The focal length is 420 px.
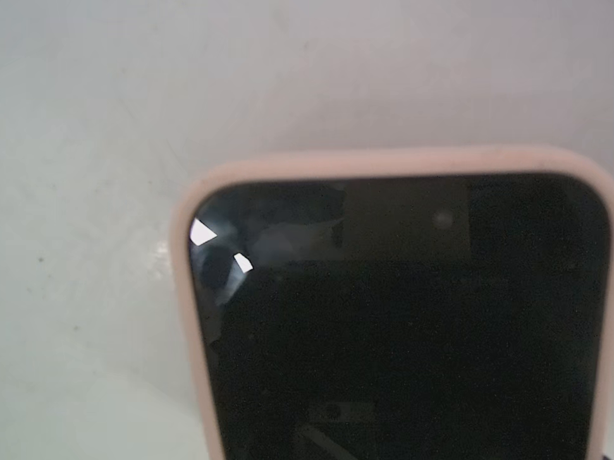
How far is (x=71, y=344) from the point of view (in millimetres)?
109

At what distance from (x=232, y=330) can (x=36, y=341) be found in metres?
0.059

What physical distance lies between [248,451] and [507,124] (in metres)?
0.077

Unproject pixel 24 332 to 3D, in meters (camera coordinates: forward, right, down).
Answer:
(0.110, -0.062, 0.022)

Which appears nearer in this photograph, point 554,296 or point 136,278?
point 554,296

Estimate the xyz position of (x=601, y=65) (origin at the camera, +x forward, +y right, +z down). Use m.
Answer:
(0.075, 0.058, -0.030)

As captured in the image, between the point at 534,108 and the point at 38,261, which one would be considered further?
the point at 38,261

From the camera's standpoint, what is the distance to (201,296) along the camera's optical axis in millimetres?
75

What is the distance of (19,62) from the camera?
9.3 centimetres

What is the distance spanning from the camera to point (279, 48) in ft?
0.275

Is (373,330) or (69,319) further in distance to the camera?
(69,319)

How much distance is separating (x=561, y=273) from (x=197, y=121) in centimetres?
7.4

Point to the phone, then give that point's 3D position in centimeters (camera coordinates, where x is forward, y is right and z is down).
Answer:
(405,314), at (7.1, 1.7, 1.4)

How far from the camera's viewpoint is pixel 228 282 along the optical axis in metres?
0.074

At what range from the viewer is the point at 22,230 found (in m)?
0.102

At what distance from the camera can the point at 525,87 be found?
7.8 centimetres

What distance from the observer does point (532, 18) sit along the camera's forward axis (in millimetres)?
75
